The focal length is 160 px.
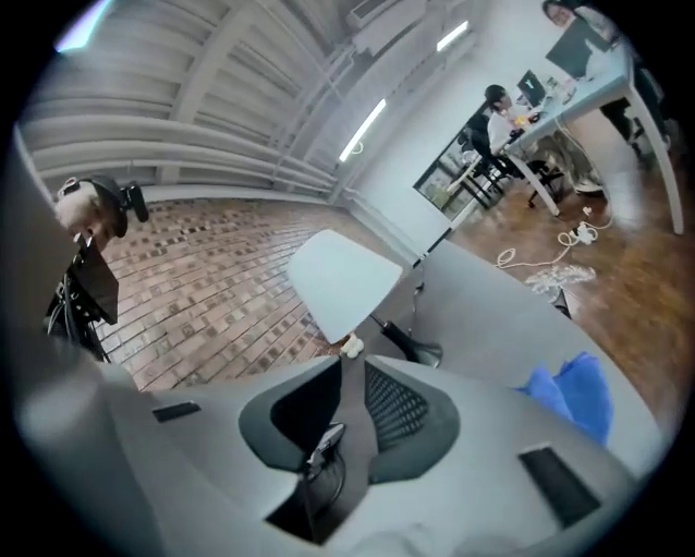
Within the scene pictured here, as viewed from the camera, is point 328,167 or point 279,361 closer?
point 279,361

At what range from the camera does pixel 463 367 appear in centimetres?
23.8

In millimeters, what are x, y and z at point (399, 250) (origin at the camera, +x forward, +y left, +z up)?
(3842, -1254, 686)

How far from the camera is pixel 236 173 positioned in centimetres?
163.0

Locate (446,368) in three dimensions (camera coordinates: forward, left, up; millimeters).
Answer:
(272, -194, -179)

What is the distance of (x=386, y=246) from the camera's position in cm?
350.7

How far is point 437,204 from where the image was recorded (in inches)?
132.17

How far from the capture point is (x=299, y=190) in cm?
265.3

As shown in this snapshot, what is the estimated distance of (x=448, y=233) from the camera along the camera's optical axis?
3.38 m

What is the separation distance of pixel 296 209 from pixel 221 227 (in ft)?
4.00

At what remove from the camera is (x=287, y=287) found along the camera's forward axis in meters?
1.02

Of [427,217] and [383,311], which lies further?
[427,217]

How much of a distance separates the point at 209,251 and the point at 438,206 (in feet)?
13.74

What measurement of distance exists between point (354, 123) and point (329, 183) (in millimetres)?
1287

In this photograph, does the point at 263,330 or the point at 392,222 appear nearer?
the point at 263,330

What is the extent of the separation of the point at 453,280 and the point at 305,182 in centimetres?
268.0

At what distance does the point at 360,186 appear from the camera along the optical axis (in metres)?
3.56
